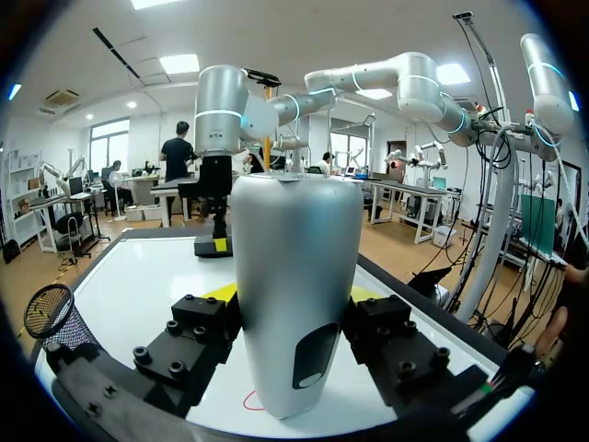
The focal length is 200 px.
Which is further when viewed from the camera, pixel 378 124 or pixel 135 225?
pixel 378 124

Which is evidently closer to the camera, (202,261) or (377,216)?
(202,261)

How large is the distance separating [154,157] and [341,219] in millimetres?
5581

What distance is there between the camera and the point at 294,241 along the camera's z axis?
67 mm

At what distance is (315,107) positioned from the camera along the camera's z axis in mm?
577

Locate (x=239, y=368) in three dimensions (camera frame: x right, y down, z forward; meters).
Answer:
(-0.055, 0.157, 0.146)

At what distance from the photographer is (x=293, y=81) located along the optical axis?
316.2 centimetres

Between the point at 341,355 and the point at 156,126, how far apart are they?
5.71 m

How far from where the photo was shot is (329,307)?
76 mm

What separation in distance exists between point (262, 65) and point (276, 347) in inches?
139.97

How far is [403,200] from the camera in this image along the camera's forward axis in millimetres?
4880

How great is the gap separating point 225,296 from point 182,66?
3.50 metres

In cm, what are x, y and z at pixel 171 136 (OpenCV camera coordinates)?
(-315.9, -202.5, 401.3)

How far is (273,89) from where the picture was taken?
4.262 ft

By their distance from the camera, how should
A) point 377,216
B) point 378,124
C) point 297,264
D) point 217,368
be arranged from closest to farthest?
point 297,264, point 217,368, point 377,216, point 378,124

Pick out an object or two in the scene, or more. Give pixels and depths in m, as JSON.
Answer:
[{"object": "probe", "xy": [294, 295], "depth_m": 0.071}]

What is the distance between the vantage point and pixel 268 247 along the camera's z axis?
69mm

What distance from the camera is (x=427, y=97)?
0.33m
